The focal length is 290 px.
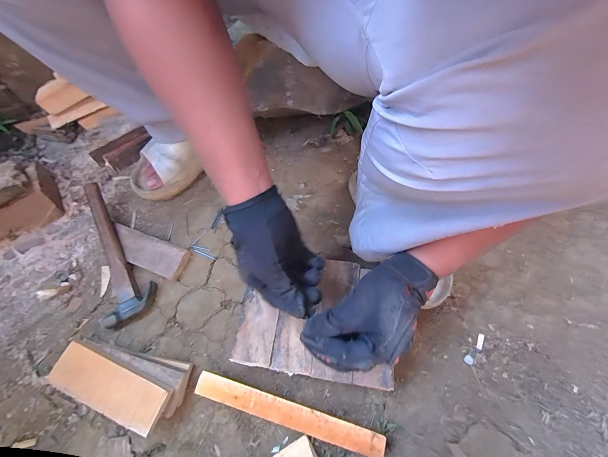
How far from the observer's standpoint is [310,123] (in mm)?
693

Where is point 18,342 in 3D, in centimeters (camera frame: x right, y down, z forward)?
(-49.0, 19.5, 49.6)

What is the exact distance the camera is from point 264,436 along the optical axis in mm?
440

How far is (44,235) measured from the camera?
57.9 centimetres

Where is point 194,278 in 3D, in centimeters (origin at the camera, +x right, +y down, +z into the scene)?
(-20.4, 9.4, 54.0)

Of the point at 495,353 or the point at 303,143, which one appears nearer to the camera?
the point at 495,353

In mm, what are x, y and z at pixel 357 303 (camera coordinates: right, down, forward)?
(57, 81, 311)

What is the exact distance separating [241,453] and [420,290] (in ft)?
1.206

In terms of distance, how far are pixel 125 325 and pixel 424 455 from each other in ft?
1.719

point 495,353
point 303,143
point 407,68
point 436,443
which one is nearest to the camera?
point 407,68

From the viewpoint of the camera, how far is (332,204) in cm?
60.5

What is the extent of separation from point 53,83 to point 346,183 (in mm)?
670

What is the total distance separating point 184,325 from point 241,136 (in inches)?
14.08

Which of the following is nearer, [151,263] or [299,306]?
[299,306]

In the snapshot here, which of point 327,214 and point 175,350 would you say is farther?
point 327,214

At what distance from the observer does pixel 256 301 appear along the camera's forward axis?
1.519 feet

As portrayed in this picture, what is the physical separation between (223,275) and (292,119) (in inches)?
16.02

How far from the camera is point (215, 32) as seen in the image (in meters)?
0.289

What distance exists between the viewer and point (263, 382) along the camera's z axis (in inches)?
18.42

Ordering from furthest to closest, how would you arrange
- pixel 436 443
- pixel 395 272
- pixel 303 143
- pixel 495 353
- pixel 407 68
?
pixel 303 143 > pixel 495 353 > pixel 436 443 > pixel 395 272 > pixel 407 68

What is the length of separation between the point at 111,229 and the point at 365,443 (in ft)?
1.818

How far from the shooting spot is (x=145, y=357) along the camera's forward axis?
0.455 meters

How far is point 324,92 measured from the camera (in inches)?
22.88
